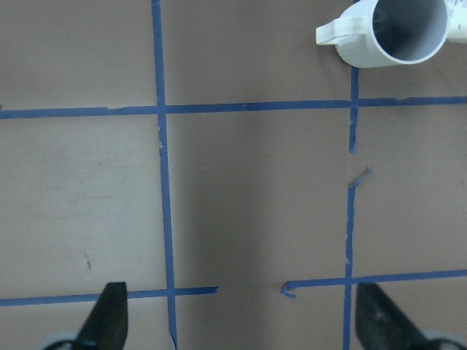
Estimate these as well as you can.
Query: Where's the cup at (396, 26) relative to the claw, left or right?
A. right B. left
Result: A
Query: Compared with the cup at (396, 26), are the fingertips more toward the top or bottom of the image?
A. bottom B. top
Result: A
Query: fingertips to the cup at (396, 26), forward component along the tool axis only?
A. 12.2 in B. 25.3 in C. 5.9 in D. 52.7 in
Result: A
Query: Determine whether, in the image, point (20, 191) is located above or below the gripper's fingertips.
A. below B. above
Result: B
